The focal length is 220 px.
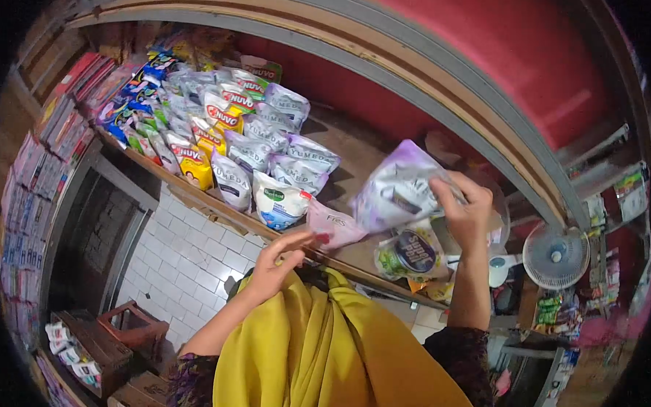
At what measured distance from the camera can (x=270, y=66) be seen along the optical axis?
0.543 meters

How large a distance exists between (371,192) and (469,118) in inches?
7.91

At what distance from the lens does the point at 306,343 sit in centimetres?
21.7

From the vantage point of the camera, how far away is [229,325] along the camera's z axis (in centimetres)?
29.5

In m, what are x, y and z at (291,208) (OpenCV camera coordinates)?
(-0.076, 0.011, 0.492)

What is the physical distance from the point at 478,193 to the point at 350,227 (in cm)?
29.0

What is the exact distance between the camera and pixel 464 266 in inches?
10.49

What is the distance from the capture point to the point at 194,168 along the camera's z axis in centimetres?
48.2

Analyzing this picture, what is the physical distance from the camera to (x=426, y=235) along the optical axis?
46.2cm

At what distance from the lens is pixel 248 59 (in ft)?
1.716

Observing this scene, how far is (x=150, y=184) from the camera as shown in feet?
3.850

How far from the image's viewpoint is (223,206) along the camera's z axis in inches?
22.66

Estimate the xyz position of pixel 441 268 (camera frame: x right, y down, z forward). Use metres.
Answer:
(0.263, 0.147, 0.443)

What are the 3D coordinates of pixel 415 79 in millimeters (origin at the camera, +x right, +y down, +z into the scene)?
(129, -177, 267)

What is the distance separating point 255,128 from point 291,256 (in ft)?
1.121

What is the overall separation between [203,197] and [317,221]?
1.144 feet

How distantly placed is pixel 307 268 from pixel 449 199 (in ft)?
1.410
